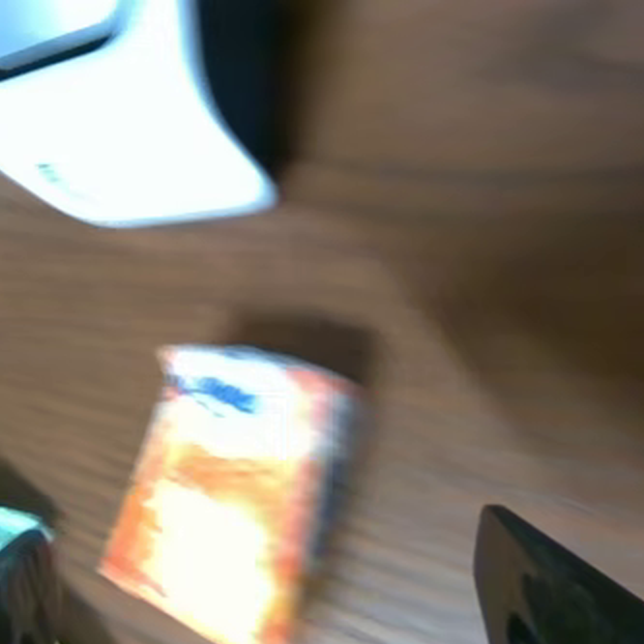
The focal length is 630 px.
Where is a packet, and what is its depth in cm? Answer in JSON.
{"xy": [223, 519], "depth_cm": 15.7}
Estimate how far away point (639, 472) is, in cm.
13.9
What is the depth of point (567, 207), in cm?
15.6
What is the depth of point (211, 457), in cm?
16.2
